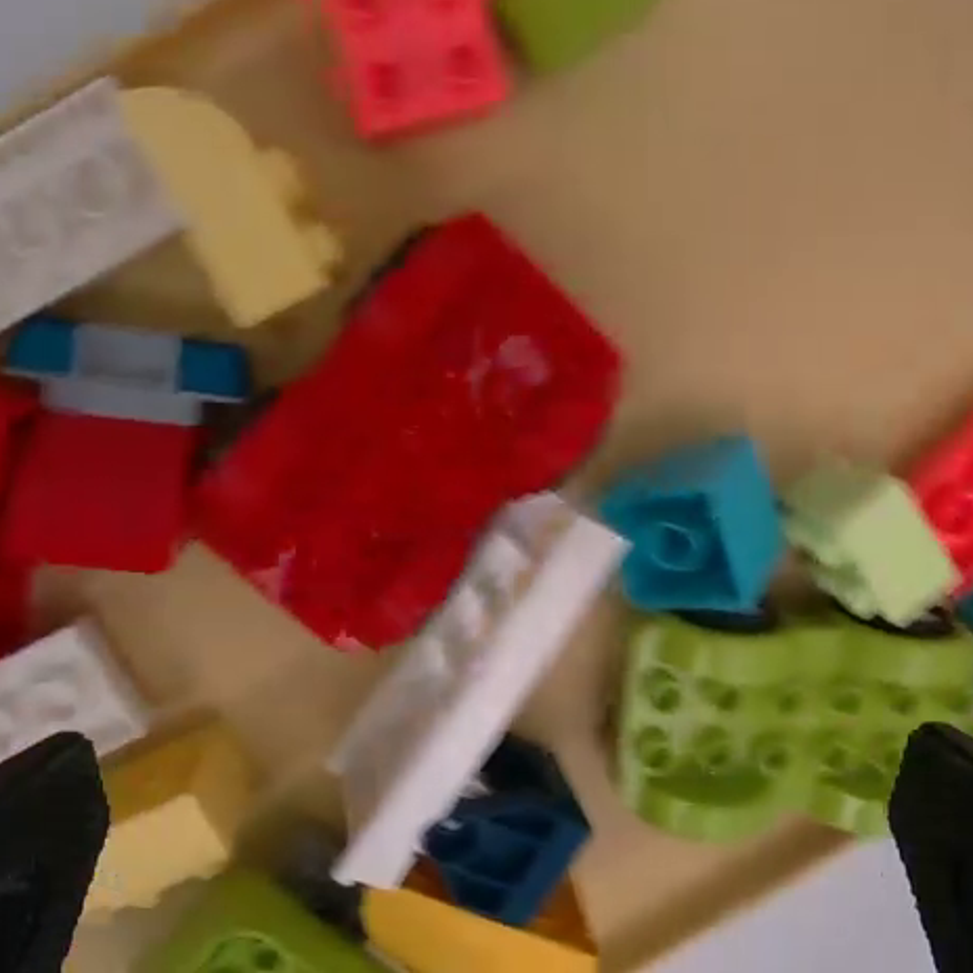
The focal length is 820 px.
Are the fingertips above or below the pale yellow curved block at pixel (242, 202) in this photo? Below.
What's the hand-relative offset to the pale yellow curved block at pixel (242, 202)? 0.052 m left; 0.050 m up; 0.101 m forward.
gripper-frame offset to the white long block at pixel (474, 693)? 0.006 m left; 0.053 m down; 0.076 m forward.
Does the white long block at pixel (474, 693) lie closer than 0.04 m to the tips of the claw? No.
